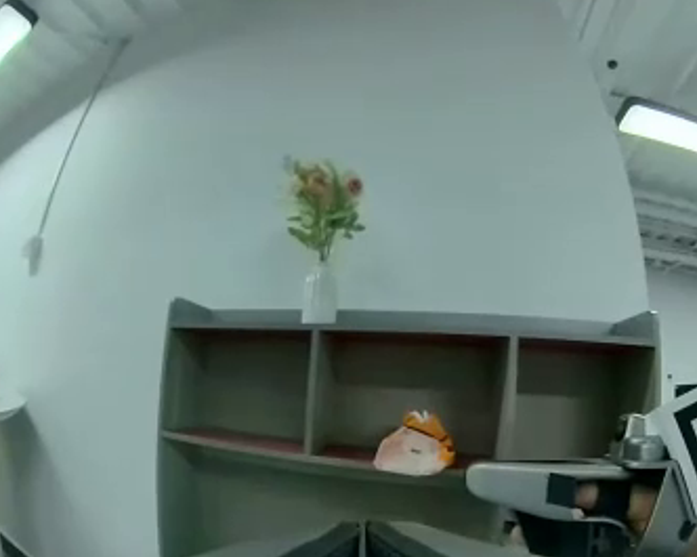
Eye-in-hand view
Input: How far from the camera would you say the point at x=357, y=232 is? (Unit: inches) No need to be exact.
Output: approximately 28 in
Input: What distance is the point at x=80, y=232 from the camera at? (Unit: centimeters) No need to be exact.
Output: approximately 100 cm
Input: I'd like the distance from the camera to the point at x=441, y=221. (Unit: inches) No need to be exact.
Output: approximately 26 in
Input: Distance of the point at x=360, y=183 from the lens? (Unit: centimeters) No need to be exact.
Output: approximately 56 cm
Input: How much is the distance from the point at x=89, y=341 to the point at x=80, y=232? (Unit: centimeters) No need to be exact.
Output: approximately 44 cm
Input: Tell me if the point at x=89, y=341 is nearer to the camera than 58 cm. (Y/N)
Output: N
